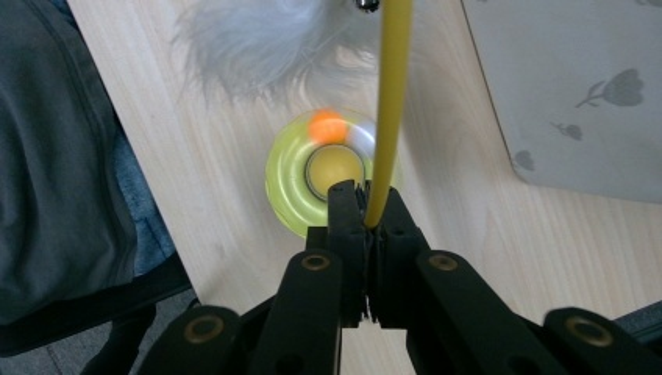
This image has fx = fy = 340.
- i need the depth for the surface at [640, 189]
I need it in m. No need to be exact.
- 0.19 metres
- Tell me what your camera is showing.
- My dark gripper is over a light wooden table, with a yellow stick-like item by its jaws, a round green and yellow object below, some pale fluff and a pale patterned flat item.
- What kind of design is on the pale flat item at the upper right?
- It has grey flower or leaf shapes on a paler background.
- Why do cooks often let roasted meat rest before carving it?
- Resting helps the meat keep more of its juices when it is cut.
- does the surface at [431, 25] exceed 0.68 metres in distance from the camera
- No
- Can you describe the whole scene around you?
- I'm looking down at a light wood-grain table, with my black gripper coming in from the bottom and a long yellow item at its jaws. A round yellow-green object with an orange part is on the table, near a fluffy grey-white tuft and a pale flat item with a plant-like print. On the left, past the table edge, there is dark grey and blue fabric and some of the floor.
